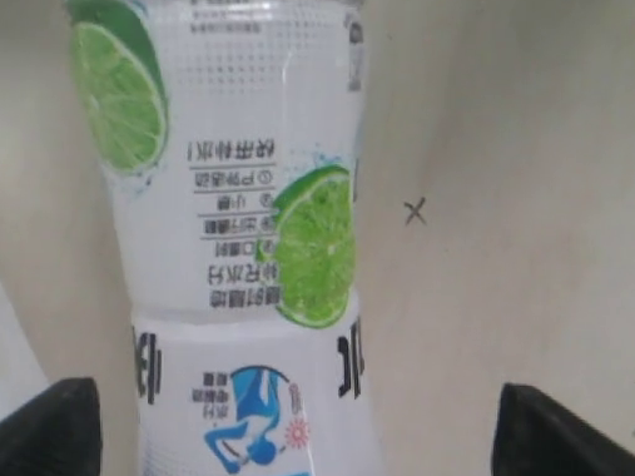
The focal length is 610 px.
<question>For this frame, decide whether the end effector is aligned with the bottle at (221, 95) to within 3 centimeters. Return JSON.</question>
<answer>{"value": false}</answer>
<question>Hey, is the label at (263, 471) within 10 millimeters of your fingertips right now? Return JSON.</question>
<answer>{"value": false}</answer>
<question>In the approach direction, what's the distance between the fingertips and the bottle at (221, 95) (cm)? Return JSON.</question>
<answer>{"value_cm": 2.3}</answer>
